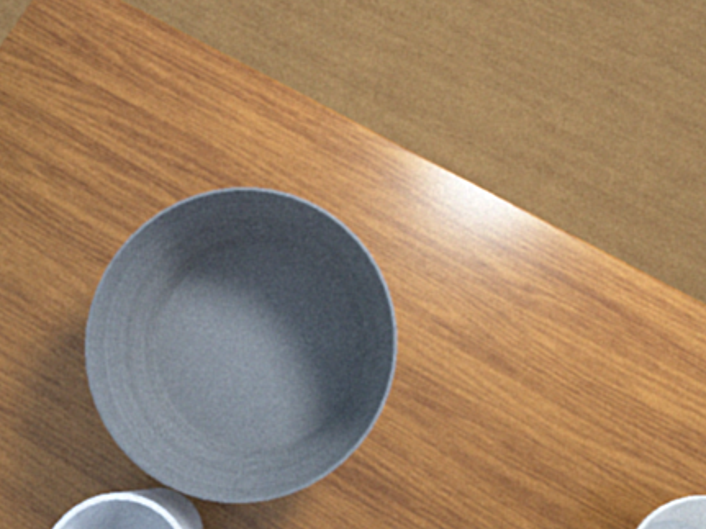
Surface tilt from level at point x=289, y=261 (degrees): 1
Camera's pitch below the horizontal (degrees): 79
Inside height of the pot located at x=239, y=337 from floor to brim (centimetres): 7.9
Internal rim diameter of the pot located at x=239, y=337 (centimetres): 18.0
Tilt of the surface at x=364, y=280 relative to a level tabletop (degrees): 79
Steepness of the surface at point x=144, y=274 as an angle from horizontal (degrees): 78
